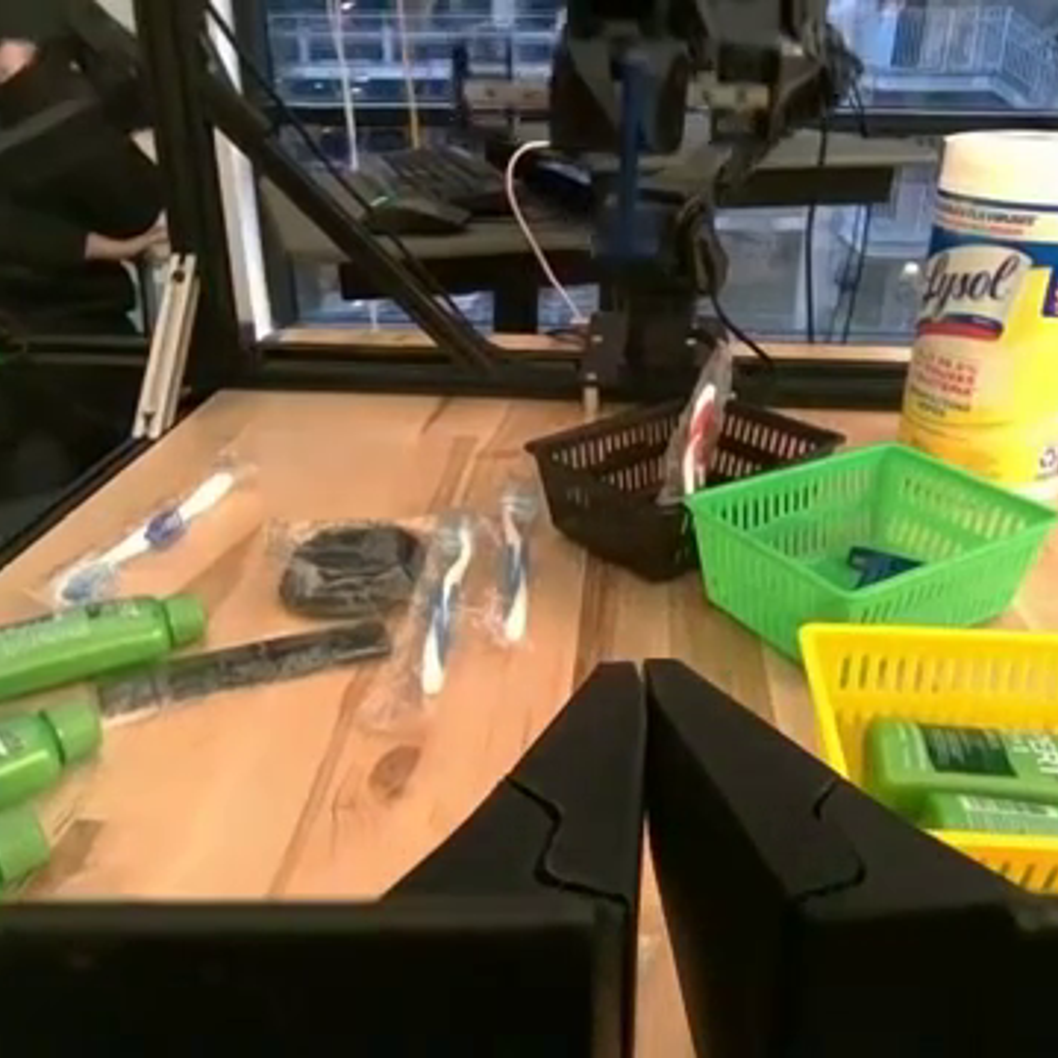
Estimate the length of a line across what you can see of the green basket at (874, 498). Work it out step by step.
Real size ≈ 17.2 cm
Opposite edges: (703, 578), (1052, 510)
Size in the image = √((1052 - 703)² + (578 - 510)²) = 356 px
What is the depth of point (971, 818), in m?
0.319
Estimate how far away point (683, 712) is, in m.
0.088
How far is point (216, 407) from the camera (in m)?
0.760
